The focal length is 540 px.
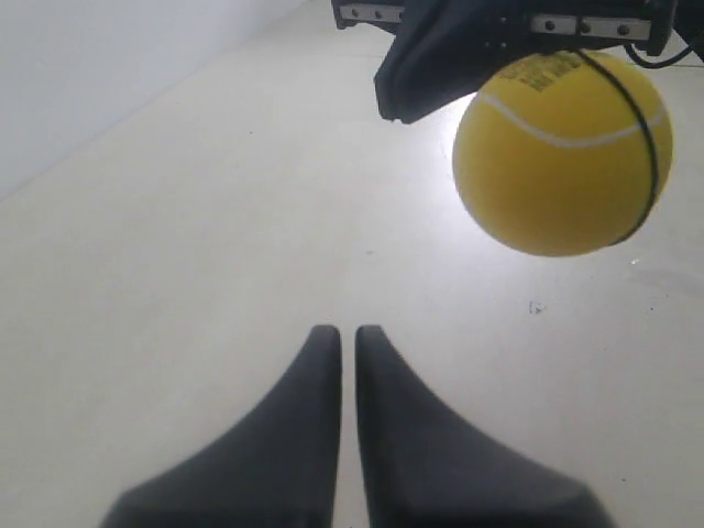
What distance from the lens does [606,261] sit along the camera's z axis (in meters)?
0.382

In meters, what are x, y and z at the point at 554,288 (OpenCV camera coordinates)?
(0.136, 0.033, 0.361)

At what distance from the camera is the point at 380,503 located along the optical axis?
0.068 metres

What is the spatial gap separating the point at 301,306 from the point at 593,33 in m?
0.237

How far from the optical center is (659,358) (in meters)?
0.310

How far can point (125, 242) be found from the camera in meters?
0.431

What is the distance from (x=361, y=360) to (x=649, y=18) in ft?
0.512

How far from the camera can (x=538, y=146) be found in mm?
165

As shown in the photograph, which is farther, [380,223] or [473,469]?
[380,223]

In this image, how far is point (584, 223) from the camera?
16.5 cm

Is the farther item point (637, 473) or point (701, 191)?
point (701, 191)

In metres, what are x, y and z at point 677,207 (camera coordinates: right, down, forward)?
(0.259, -0.025, 0.433)

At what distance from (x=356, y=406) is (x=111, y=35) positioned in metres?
0.600

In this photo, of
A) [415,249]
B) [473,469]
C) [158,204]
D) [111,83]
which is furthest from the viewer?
[111,83]

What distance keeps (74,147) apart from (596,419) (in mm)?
535

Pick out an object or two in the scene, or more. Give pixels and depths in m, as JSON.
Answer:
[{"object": "yellow tennis ball", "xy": [556, 160], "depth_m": 0.162}]

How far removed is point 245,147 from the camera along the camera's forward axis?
562mm

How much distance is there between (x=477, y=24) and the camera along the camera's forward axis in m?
0.198
